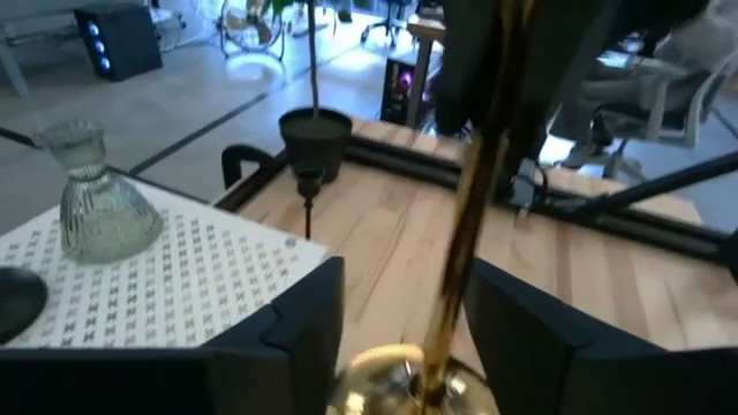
**Question:** Is the point at (368, 141) out past 110 centimeters from the camera?
A) Yes
B) No
**Answer:** B

**Question:** Is the point at (694, 103) out past 80 centimeters from the camera?
A) No
B) Yes
**Answer:** B

**Question:** Is the point at (413, 334) out past 20 centimeters from the camera?
A) Yes
B) No
**Answer:** A

**Question:** Is the point at (573, 300) out past 100 centimeters from the camera?
A) Yes
B) No
**Answer:** B

**Question:** Is the point at (191, 127) out past 400 centimeters from the camera?
A) No
B) Yes
**Answer:** A

**Question:** Is the point at (52, 249) out past 20 centimeters from the camera?
A) Yes
B) No
**Answer:** A

**Question:** Tell me the distance from the viewpoint to the point at (110, 312).
A) 12.6 centimeters
B) 25.0 centimeters
**Answer:** B

